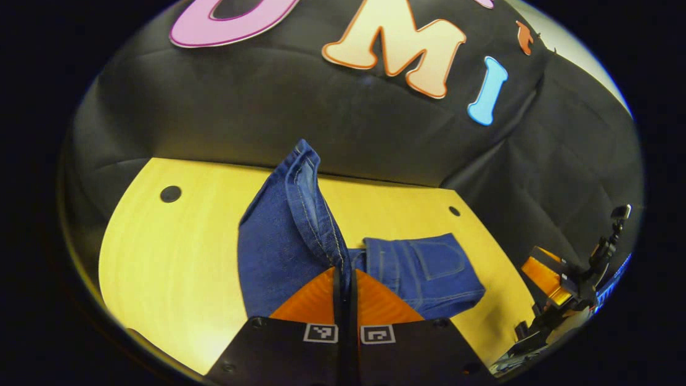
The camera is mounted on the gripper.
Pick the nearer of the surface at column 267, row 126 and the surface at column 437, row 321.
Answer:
The surface at column 437, row 321
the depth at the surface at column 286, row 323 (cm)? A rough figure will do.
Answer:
6 cm
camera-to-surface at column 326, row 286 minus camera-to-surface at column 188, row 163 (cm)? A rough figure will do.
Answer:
-29 cm
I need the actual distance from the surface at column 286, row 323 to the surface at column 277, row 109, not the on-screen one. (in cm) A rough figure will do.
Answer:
39 cm
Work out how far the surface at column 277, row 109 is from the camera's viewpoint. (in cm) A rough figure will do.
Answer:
35 cm
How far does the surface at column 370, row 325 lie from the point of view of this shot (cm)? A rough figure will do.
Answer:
7 cm
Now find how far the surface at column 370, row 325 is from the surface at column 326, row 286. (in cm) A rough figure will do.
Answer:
4 cm
